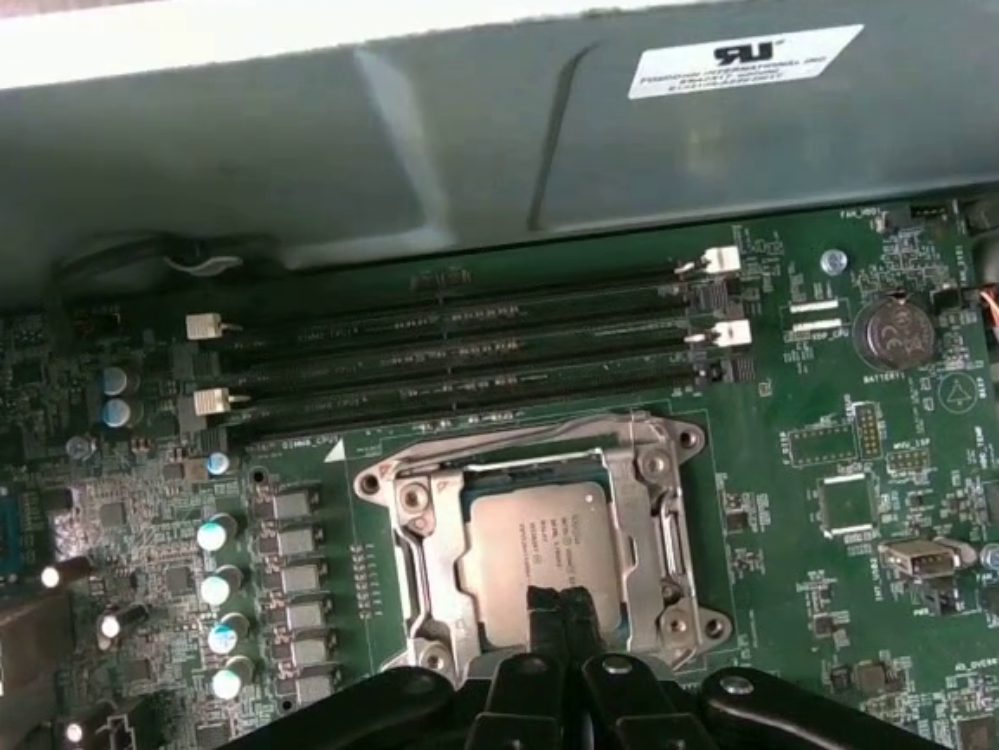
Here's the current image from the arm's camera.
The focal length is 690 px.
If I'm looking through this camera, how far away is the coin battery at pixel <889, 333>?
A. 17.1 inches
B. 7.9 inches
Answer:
B.
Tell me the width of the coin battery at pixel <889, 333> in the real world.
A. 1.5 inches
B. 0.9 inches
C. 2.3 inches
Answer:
B.
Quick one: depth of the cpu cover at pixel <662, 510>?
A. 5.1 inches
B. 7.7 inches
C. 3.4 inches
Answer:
B.
